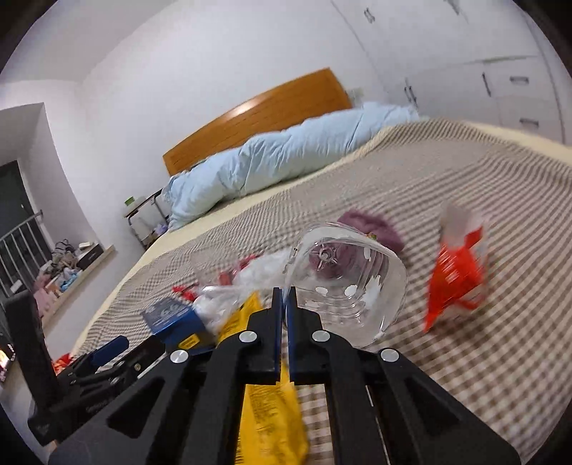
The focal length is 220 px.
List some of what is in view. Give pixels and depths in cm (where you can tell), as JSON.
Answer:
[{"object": "checked bedspread", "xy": [483, 186]}, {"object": "crumpled purple cloth", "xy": [372, 224], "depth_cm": 26.9}, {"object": "orange-red wrapper", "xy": [454, 275], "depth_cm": 12.1}, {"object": "thin cup-like container", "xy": [352, 283]}]

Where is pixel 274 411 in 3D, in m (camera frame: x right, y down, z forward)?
(-0.008, 0.136, 0.132)

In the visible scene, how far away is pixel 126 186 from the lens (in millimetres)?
1753

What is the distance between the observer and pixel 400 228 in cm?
30.5

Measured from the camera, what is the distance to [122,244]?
5.222ft

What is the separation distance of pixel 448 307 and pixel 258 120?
1.918 m

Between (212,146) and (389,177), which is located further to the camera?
(212,146)

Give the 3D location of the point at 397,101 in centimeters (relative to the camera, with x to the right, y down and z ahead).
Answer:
(101.3, -122.2, 151.8)

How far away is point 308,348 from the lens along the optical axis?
7.7 centimetres

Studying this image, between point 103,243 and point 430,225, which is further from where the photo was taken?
point 103,243

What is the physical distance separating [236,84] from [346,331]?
2.092 metres

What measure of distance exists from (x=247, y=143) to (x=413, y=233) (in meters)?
0.822

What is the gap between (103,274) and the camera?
4.388 ft

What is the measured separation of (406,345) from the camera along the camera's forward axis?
159mm

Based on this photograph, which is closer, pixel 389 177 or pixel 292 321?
pixel 292 321

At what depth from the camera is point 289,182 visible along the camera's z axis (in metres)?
0.856

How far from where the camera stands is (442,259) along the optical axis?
5.36 inches

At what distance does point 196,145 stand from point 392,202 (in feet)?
6.196
